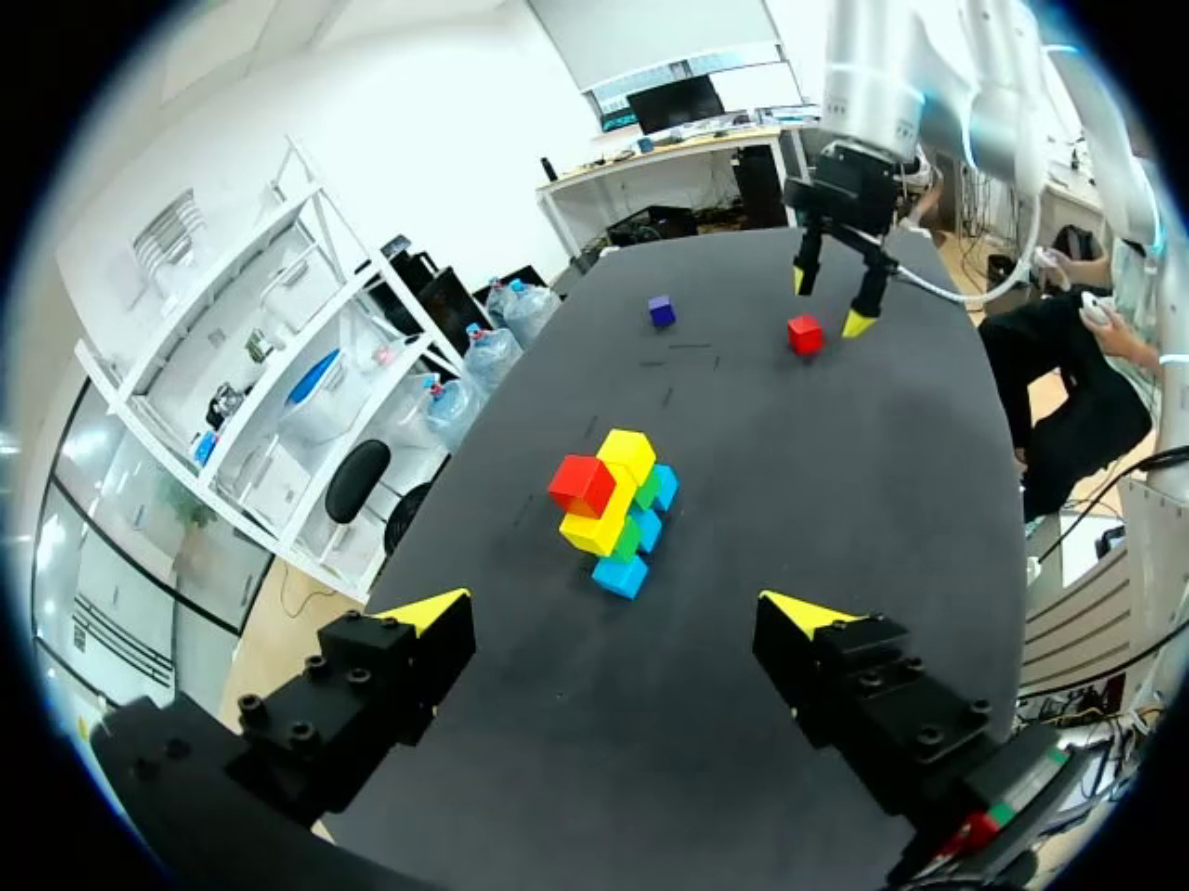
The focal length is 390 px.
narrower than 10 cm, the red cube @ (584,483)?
yes
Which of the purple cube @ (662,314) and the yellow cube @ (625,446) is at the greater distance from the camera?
purple cube
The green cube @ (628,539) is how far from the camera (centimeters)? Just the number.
29.3
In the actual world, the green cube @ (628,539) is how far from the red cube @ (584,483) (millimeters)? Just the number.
70
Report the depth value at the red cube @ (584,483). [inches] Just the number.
9.9
